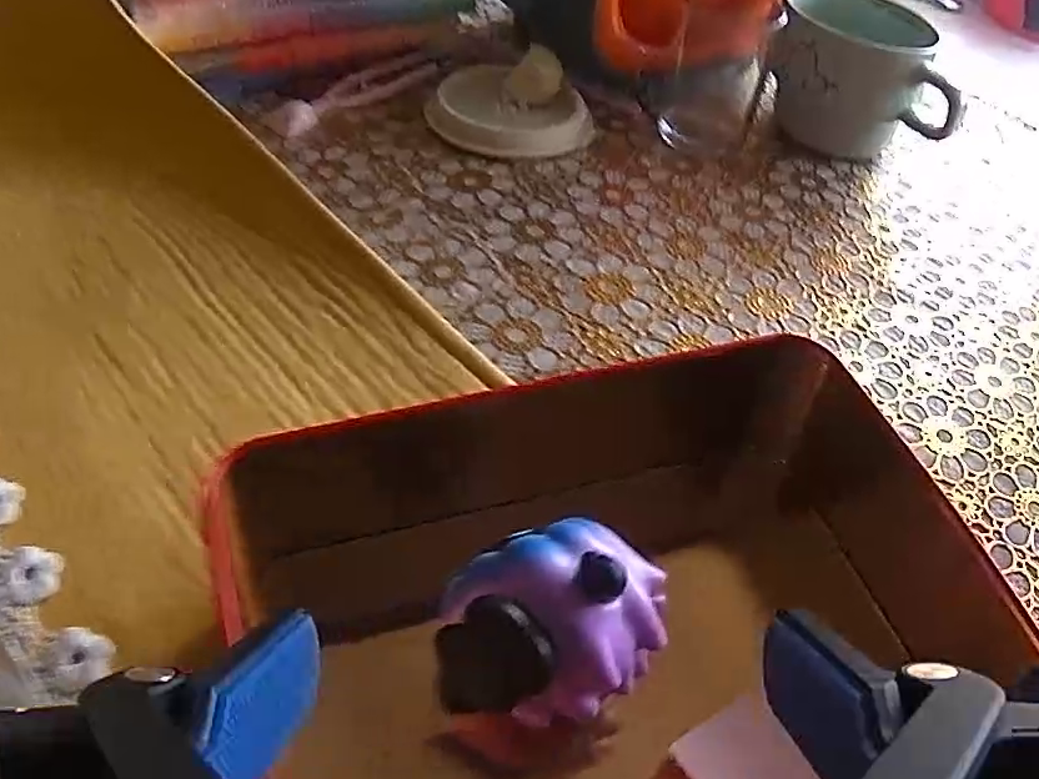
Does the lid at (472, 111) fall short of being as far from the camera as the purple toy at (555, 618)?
No
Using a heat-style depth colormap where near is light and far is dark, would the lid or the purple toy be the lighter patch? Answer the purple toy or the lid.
The purple toy
